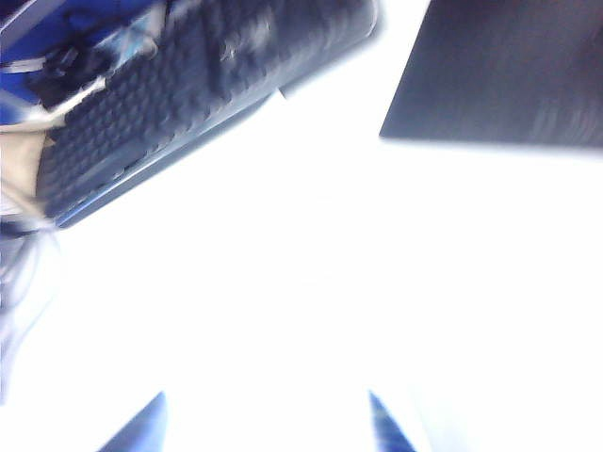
* **the surface at (427, 314) distance from the surface at (275, 105) (cm):** 22.2
* **closer: the surface at (573, 389) or the surface at (260, 295):** surface at (573, 389)
* **the surface at (337, 77) depth (cm):** 33.5
* **nearer the camera, the surface at (443, 183) or the surface at (482, 427):** surface at (482, 427)
* **the surface at (275, 105) camera range (cm):** 36.6
* **depth reading for the surface at (427, 314) (cm):** 23.0
* **3D dist the surface at (482, 427) to the surface at (443, 183) (cm):** 13.0
